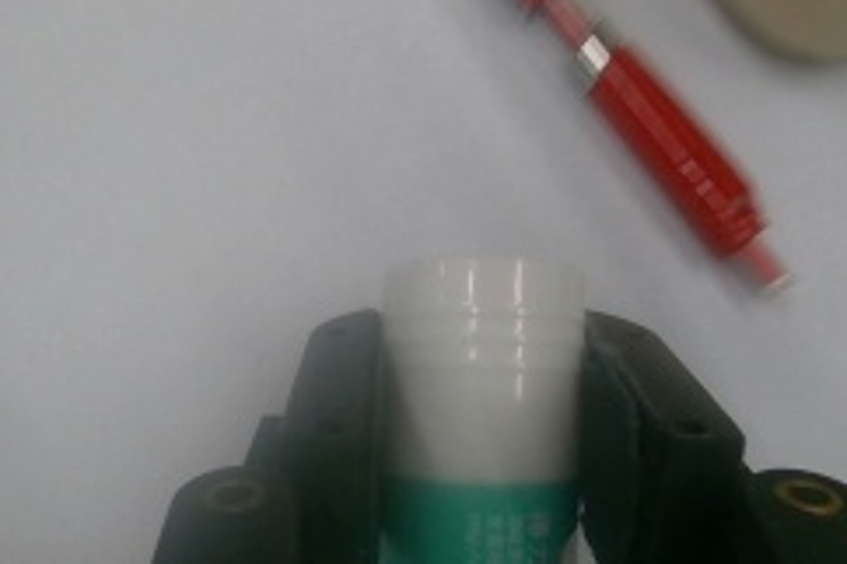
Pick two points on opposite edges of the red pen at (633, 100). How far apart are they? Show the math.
True span ≈ 1.3 cm
Opposite edges: (607, 121), (659, 80)
Apparent span = sqrt((659 - 607)^2 + (121 - 80)^2) = 66 px
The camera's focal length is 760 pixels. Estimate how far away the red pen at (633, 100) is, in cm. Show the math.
Depth = focal length * true span / apparent span = 760 * 1.3 / 66 = 15.0 cm
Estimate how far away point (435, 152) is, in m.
0.15
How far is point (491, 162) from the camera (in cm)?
15.1
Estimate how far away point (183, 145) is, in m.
0.15
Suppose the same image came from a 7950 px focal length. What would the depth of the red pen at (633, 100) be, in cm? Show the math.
Depth = focal length * true span / apparent span = 7950 * 1.3 / 66 = 156.6 cm
